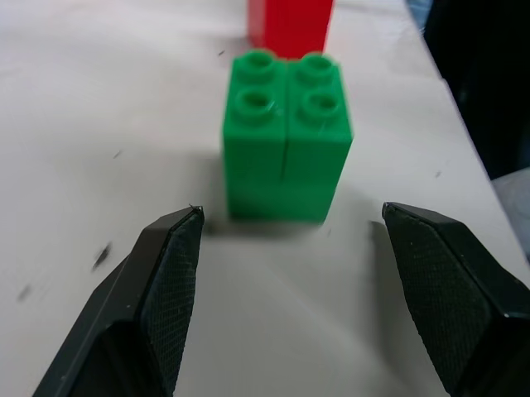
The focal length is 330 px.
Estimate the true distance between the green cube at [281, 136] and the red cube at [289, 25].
Close to 8.0cm.
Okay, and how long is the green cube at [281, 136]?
4.7cm.
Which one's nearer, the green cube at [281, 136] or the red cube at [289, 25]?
The green cube is nearer the lens.
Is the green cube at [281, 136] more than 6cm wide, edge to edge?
no
